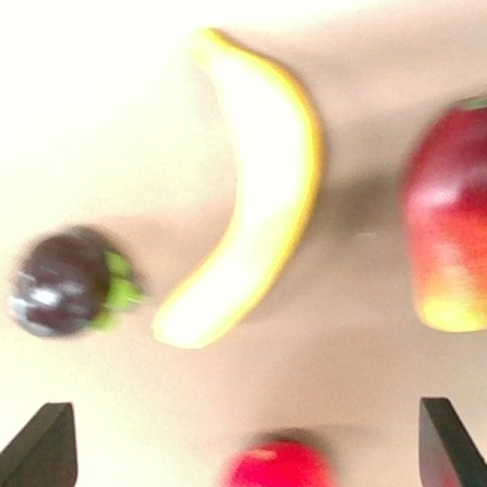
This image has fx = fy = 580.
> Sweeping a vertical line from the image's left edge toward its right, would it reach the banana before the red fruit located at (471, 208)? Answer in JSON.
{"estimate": "yes"}
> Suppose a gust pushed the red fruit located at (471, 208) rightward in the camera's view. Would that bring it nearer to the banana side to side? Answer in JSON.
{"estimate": "no"}
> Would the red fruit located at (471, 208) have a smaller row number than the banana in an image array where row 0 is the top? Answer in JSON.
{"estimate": "no"}
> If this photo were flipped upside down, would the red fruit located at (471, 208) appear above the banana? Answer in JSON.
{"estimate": "yes"}
